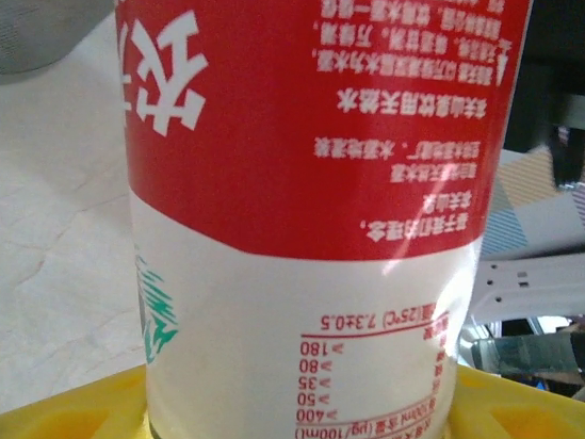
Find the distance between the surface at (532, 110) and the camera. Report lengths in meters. 0.114
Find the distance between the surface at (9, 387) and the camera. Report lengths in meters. 0.248
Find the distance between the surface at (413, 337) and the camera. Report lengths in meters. 0.056
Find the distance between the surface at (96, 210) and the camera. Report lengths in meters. 0.320
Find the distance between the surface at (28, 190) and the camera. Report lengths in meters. 0.287
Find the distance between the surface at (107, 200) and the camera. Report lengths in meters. 0.329
